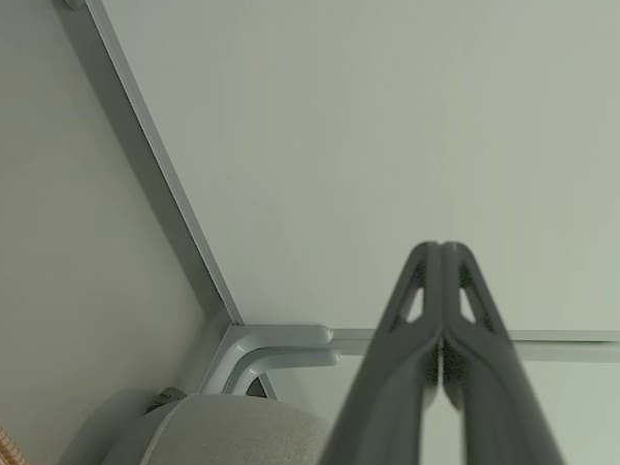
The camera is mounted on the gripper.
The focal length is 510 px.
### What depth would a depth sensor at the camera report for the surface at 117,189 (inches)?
Approx. 30.1 inches.

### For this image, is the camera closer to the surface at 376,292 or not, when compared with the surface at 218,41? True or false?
False.

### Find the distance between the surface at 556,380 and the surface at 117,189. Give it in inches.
Approx. 29.3 inches.

